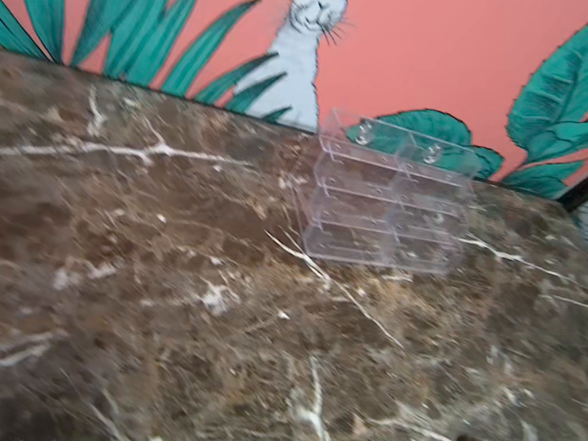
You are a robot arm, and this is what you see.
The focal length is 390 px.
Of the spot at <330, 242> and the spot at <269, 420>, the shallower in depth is the spot at <269, 420>.
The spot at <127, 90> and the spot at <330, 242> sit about 10.7 inches from each other.
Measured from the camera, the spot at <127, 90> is 16.3 inches away.
